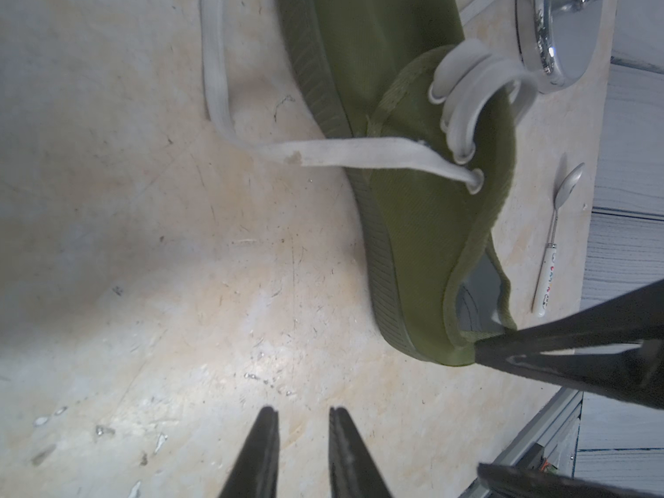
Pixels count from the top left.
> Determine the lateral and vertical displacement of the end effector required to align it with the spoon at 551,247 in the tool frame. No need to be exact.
Move 32 centimetres right and 8 centimetres down.
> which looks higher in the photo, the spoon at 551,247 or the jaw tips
In the photo, the spoon at 551,247 appears higher than the jaw tips.
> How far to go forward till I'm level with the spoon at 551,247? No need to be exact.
Roughly 27 centimetres ahead of the tips.
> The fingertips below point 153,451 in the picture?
No.
